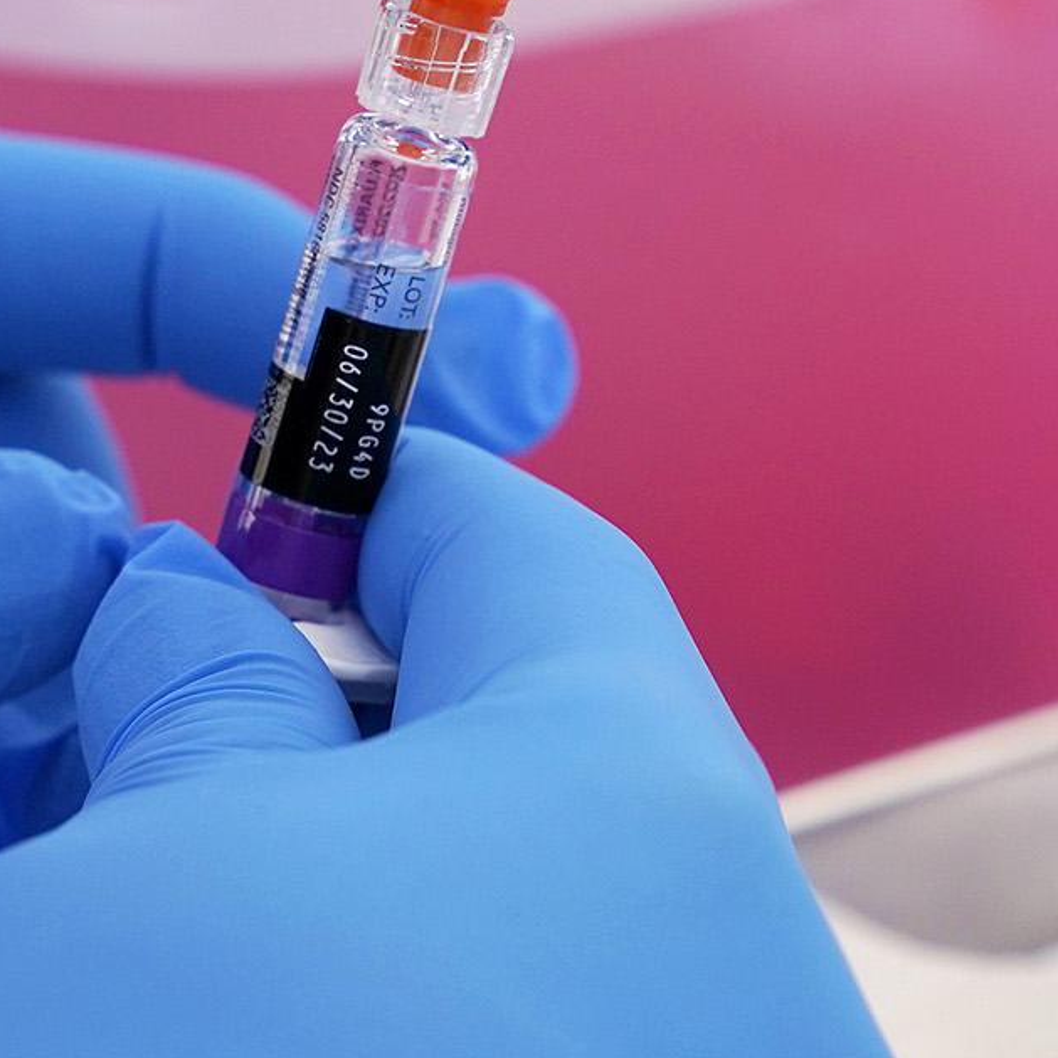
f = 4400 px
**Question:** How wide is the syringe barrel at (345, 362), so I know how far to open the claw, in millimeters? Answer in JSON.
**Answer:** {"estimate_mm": 11}

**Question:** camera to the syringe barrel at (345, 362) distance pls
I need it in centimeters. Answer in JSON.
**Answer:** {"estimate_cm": 35.3}

